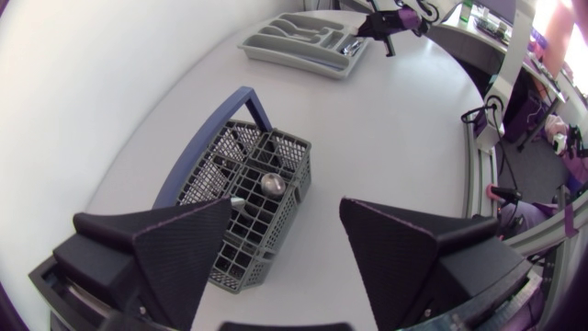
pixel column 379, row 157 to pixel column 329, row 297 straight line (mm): 275
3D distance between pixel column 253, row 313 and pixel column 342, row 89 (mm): 519
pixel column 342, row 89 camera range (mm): 496
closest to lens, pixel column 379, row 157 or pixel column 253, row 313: pixel column 253, row 313
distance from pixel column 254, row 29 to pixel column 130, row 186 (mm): 744
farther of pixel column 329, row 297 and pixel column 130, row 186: pixel column 130, row 186
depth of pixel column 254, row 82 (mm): 557
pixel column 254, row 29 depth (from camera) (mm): 769
